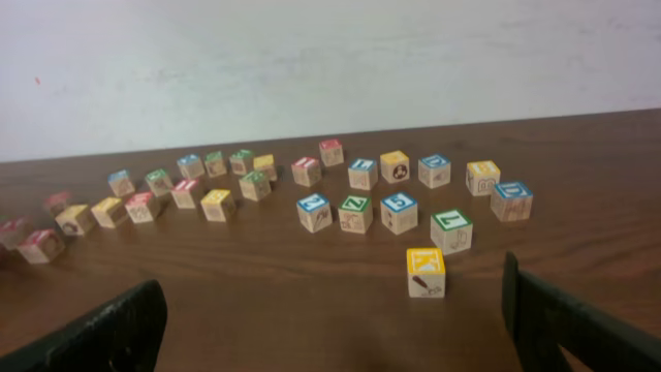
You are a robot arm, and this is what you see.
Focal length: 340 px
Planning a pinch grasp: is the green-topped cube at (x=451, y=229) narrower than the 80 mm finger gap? Yes
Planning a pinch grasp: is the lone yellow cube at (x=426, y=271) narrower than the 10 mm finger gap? No
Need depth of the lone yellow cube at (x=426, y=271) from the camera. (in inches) 11.0 in
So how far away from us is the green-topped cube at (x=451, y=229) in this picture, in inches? 12.5 in
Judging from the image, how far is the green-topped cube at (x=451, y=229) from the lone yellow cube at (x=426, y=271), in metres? 0.060 m
